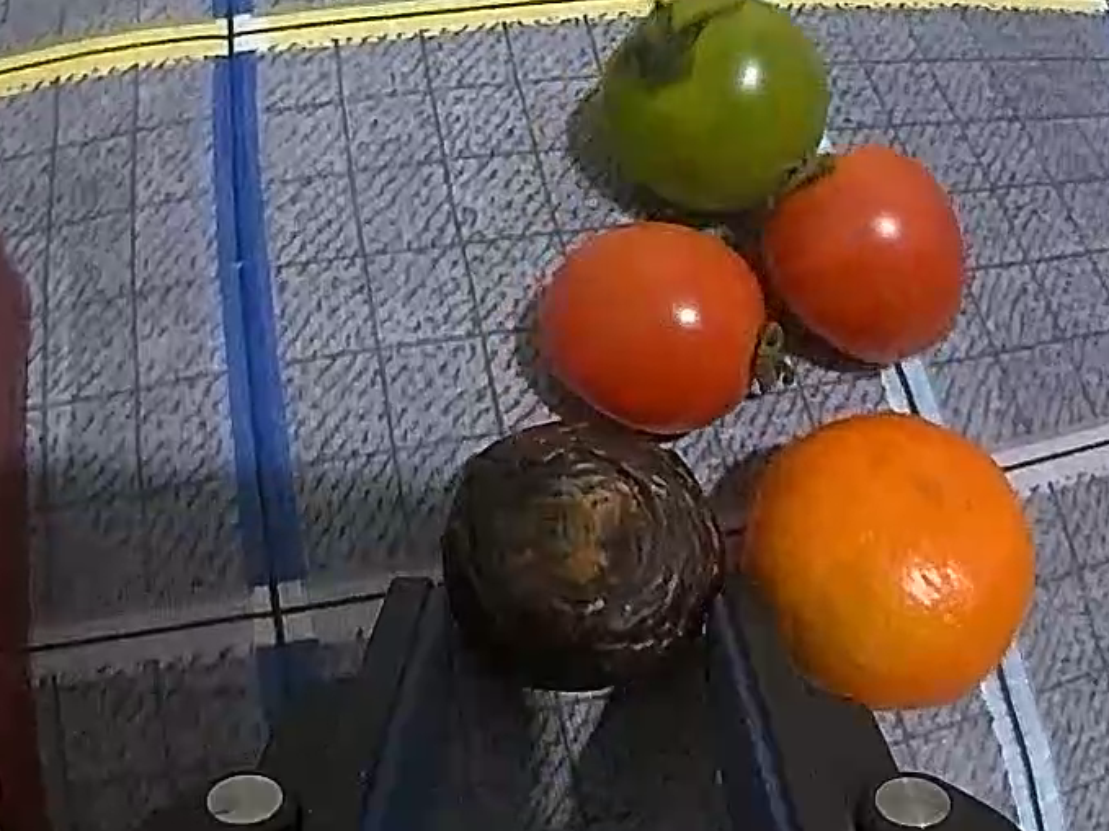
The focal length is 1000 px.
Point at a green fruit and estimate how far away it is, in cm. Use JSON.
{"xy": [717, 93], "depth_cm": 14.3}
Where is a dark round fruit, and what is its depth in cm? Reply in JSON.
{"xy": [582, 551], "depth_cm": 11.4}
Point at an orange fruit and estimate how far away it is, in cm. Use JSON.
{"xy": [890, 542], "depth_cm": 11.4}
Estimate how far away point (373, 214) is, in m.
0.164
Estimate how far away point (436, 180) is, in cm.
16.8
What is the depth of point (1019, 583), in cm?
11.6
